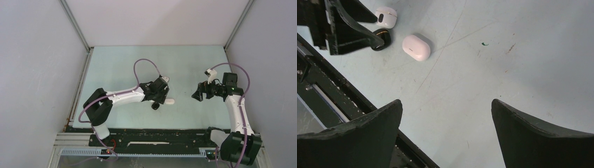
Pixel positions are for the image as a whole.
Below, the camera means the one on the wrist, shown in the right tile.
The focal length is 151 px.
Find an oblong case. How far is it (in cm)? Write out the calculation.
Pixel: (417, 47)
Endpoints: (410, 56), (422, 40)
Size in pixels = √((422 − 410)² + (56 − 40)²) = 20 px
Actual size ≈ 4.1 cm
Distance from the camera = focal length × actual size ÷ size in pixels = 151 × 4.1 ÷ 20 = 31.0 cm
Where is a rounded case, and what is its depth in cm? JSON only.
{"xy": [386, 17], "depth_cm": 32.5}
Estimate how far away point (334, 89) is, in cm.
41.2
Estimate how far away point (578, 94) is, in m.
0.227
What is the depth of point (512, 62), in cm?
25.9
